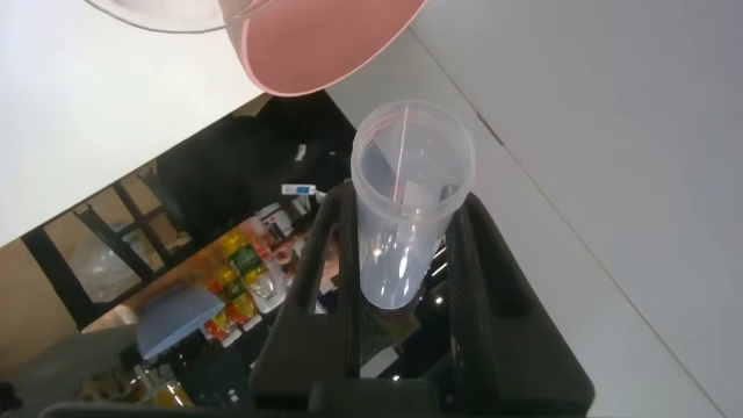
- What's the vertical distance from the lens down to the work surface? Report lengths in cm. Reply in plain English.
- It's 18.2 centimeters up.
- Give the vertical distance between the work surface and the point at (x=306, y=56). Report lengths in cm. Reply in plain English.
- It's 5.2 centimeters up.
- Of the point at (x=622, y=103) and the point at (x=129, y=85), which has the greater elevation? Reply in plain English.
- The point at (x=622, y=103) is higher.
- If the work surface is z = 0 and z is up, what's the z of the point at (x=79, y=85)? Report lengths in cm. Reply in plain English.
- Its height is 0.0 centimeters.
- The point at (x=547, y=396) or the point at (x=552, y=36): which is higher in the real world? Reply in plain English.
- It's the point at (x=547, y=396).
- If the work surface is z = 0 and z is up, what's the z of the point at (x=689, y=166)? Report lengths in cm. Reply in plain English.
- It's 27.3 centimeters up.
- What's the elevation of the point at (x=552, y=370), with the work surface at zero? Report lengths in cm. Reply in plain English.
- Its height is 22.1 centimeters.
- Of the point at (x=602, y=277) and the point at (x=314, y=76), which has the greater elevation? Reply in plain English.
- It's the point at (x=602, y=277).
